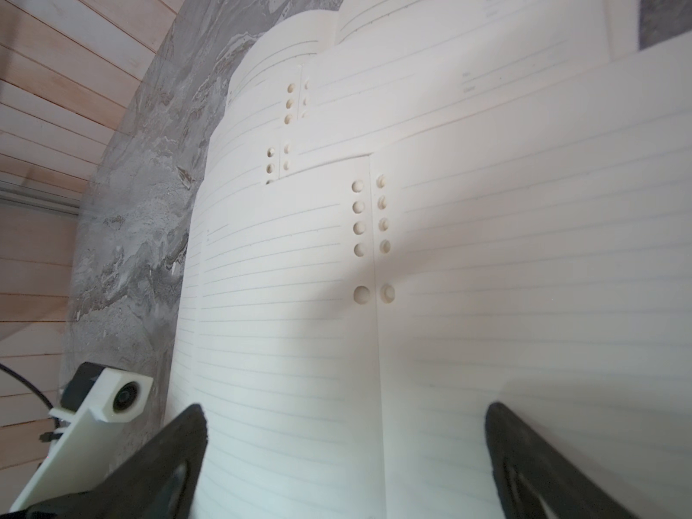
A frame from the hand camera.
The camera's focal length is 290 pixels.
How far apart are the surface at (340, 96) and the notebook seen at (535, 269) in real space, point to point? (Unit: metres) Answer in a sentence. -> The estimated distance from the notebook seen at (535, 269) to the surface at (340, 96) is 0.125 metres.
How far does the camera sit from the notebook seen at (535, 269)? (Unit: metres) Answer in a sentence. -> Relative to the camera, the notebook seen at (535, 269) sits at a depth of 0.095 metres.
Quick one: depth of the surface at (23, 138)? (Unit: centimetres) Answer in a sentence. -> From the viewpoint of this photo, the surface at (23, 138) is 58.9 centimetres away.
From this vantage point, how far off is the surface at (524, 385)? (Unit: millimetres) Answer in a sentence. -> The estimated depth of the surface at (524, 385) from the camera is 94 millimetres.
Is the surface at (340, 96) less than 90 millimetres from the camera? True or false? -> False.
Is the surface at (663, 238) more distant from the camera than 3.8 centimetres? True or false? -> True.
